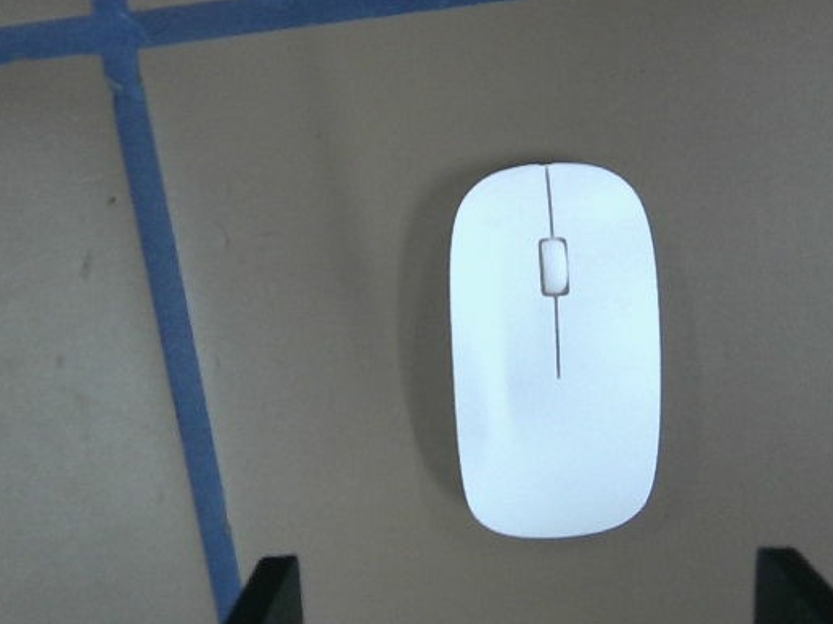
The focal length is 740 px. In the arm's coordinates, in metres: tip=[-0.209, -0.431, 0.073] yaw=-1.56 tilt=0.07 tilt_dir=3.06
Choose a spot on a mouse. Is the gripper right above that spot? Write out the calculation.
Mouse: pixel (555, 327)
Going straight down, the gripper lands at: (512, 473)
Offset right in the image ≈ 0.012 m
Offset up in the image ≈ 0.044 m
Image right, in the arm's axes = (cos(yaw), sin(yaw)) = (cos(-1.56), sin(-1.56)) = (0.011, -1.000)
Image up, in the arm's axes = (-sin(yaw), cos(yaw)) = (1.000, 0.011)
Move = offset right * image right + offset up * image up = 0.012 * (0.011, -1.000) + 0.044 * (1.000, 0.011) = (0.044, -0.012) m
Target = tip + move = (-0.209, -0.431) + (0.044, -0.012) = (-0.165, -0.443) m
Length of the move = sqrt(0.044^2 + (-0.012)^2) = 0.046 m
Lined up (within 0.02 m)? 0.046 >= 0.02, so no
